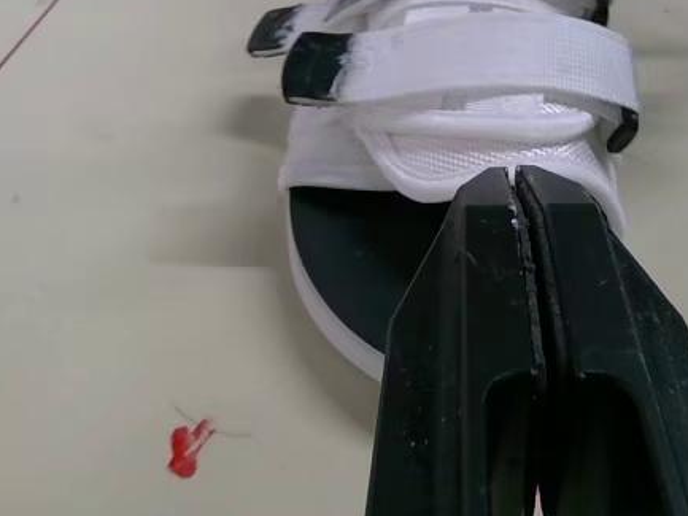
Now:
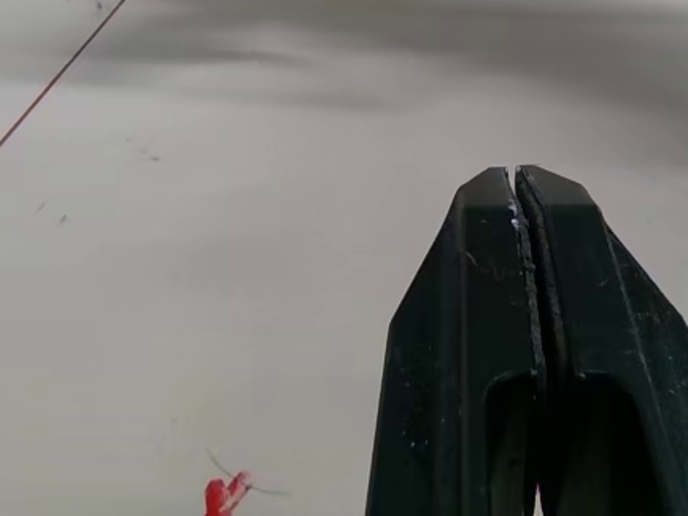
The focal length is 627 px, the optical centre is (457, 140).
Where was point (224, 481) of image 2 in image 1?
[189, 428]
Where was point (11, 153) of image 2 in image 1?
out of view
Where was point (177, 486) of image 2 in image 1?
[143, 436]
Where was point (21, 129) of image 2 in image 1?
out of view
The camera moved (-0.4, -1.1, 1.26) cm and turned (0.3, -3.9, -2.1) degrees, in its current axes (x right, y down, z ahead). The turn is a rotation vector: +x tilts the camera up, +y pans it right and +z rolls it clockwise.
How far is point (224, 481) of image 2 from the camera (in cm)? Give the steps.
Same point in image 1: (189, 428)
Lens distortion: small
Without the rotation = (189, 428) rotated by (-0.3, 3.9, 2.1) degrees = (228, 415)
Disparity in y = 415 − 481 = -66 px
Pixels from centre = 415 − 140 = 275 px
Depth = (focal length × move down − pixels from centre × move ahead) / disparity = (627 × (-1.1) − 275 × 1.26) / (-66) = (-689.7 − 346.5) / (-66) = -1036.2 / (-66) = 15.7 cm
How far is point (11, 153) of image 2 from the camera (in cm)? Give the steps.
Same point in image 1: out of view, so can't triangulate
Estimated depth ≈ 24.5 cm
